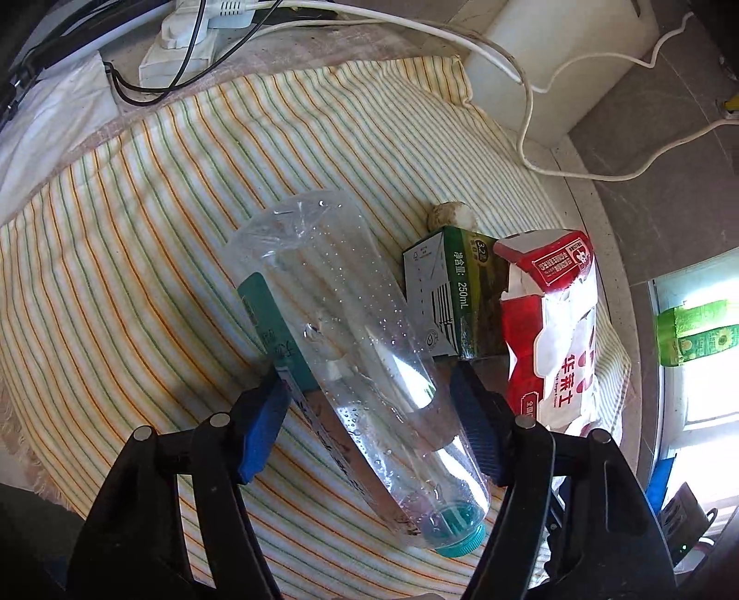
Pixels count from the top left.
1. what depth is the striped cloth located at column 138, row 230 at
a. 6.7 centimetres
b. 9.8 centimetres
b
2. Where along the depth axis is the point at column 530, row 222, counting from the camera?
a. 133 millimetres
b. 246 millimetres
b
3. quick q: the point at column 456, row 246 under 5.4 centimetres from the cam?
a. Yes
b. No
b
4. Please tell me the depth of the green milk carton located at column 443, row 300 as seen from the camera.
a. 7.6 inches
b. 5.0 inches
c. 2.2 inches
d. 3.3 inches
b
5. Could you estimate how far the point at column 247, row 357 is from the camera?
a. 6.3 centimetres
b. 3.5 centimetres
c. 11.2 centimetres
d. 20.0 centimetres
c
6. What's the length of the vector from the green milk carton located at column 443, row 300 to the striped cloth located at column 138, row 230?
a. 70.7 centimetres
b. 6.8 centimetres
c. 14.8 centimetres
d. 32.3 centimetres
c
